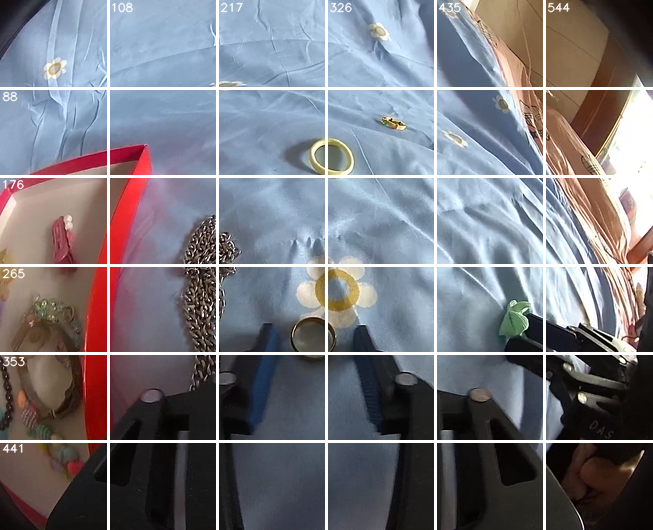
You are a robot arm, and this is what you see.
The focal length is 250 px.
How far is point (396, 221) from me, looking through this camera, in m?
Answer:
0.179 meters
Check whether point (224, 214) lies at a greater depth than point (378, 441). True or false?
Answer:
true
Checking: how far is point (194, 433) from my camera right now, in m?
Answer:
0.050 meters
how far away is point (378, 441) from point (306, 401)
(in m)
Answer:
0.040 meters
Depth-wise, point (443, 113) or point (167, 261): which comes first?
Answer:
point (167, 261)
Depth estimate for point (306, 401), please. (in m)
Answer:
0.104 meters
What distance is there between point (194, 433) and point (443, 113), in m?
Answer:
0.573 meters
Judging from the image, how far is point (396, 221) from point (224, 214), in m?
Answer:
0.124 meters
